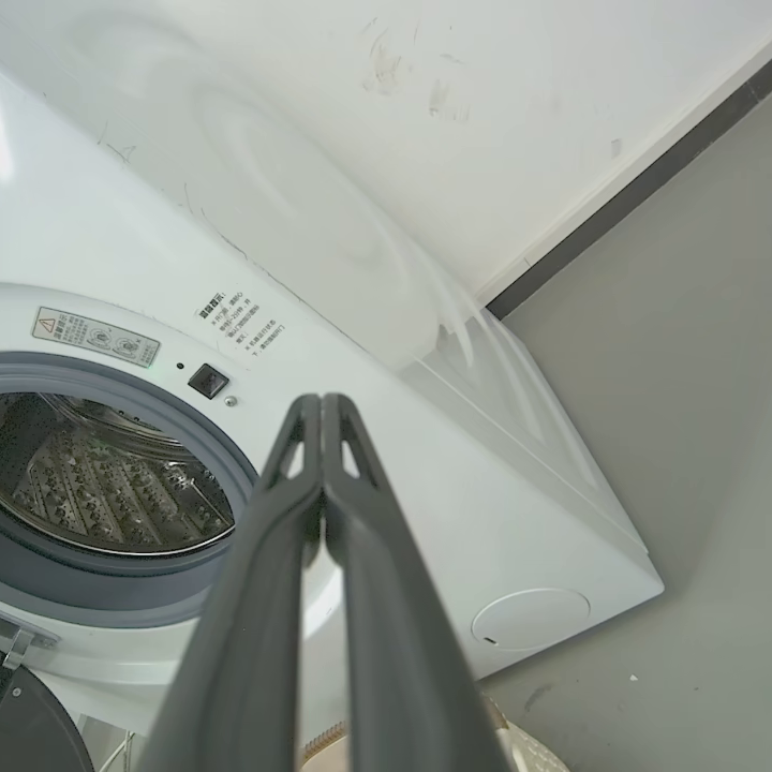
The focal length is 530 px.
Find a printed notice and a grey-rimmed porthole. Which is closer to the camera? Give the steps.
Printed notice: at (88, 333), depth ≈ 36.1 cm
Grey-rimmed porthole: at (69, 484), depth ≈ 79.0 cm
Comparison: 36.1 < 79.0
Answer: printed notice
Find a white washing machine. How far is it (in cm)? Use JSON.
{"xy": [12, 275], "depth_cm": 31.8}
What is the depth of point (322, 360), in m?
0.347
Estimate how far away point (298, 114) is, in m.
0.840
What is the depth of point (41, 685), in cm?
55.6
